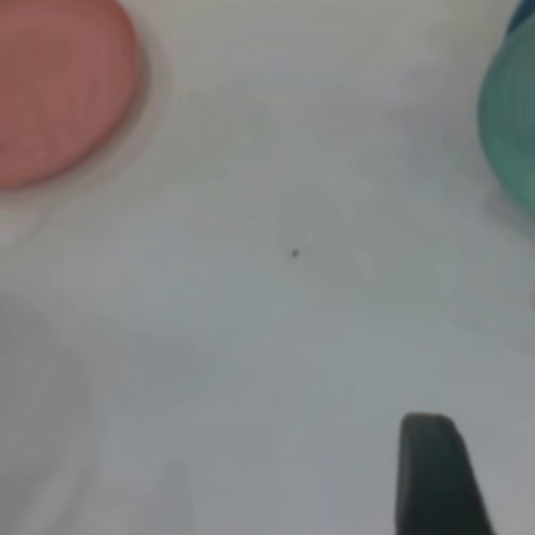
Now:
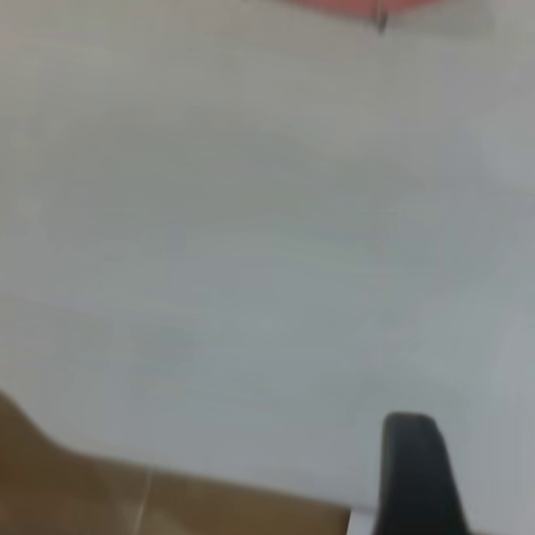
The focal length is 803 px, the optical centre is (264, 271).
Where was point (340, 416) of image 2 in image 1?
out of view
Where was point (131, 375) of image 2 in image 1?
out of view
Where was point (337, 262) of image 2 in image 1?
out of view
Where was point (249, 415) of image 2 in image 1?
out of view
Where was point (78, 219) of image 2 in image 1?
[339, 532]
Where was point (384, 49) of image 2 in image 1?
out of view
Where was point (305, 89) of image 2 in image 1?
out of view
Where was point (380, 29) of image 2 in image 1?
out of view
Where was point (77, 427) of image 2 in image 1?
out of view
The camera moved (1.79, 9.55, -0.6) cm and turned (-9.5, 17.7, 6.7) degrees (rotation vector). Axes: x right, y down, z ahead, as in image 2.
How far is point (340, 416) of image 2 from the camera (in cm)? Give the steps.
In image 1: out of view, so can't triangulate
Estimated depth ≈ 41.0 cm
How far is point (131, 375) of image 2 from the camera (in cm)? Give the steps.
In image 1: out of view, so can't triangulate
Estimated depth ≈ 41.3 cm
